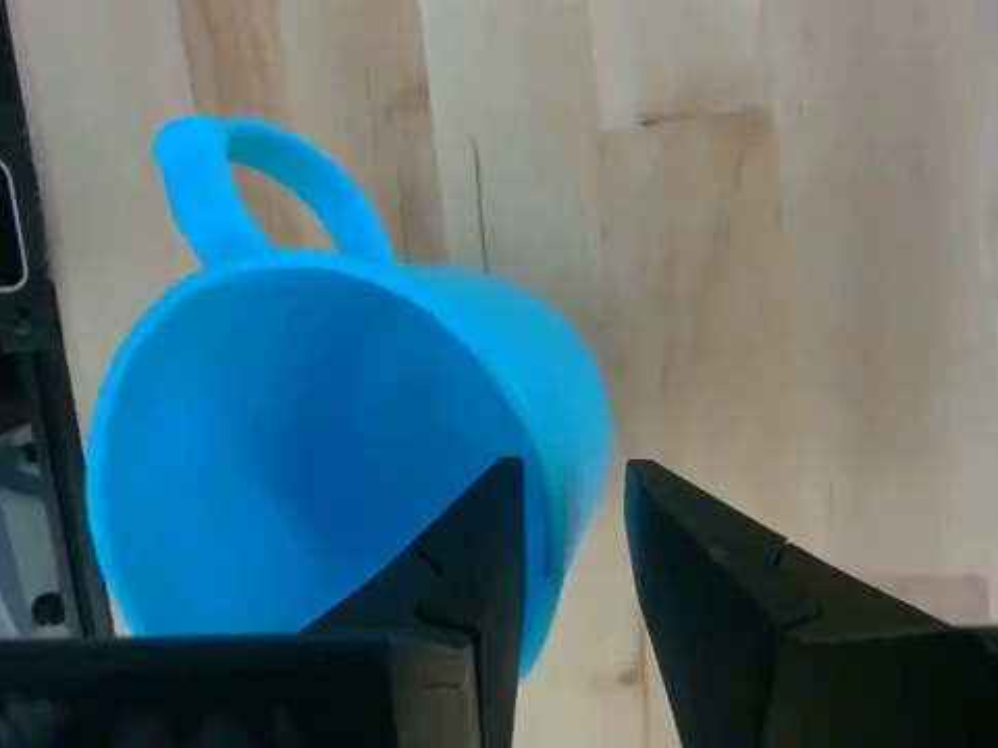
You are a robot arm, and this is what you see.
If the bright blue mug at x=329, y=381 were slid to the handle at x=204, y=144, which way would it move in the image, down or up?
up
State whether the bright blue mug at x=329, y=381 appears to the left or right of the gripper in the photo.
left
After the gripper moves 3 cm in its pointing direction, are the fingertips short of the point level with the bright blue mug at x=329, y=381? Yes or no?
yes
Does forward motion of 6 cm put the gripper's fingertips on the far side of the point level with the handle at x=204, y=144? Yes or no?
yes
